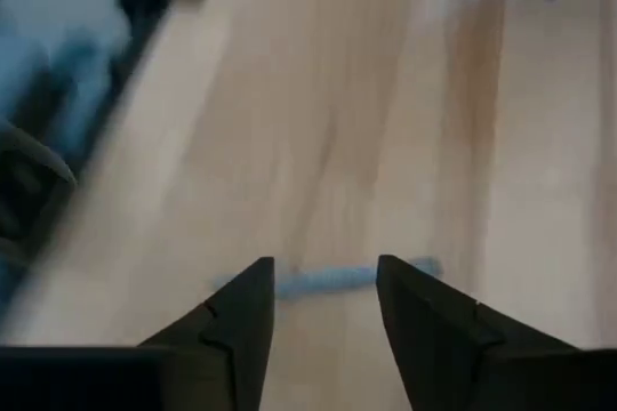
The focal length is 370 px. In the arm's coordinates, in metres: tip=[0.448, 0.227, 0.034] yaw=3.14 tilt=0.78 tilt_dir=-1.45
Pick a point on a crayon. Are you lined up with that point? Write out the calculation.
Crayon: at (339, 280)
Where the gripper would land if lowered straight down: (328, 295)
Offset right in the image ≈ 0.005 m
Offset up in the image ≈ 0.006 m
Image right, in the arm's axes = (cos(yaw), sin(yaw)) = (cos(3.14), sin(3.14)) = (-1.000, 0.002)
Image up, in the arm's axes = (-sin(yaw), cos(yaw)) = (-0.002, -1.000)
Move = offset right × image right + offset up × image up = 0.005 × (-1.000, 0.002) + 0.006 × (-0.002, -1.000) = (-0.005, -0.006) m
New position = tip + move = (0.448, 0.227) + (-0.005, -0.006) = (0.443, 0.221) m
Distance to move = √((-0.005)² + (-0.006)²) = 0.008 m
Lined up (within 0.02 m)? 0.008 < 0.02, so yes
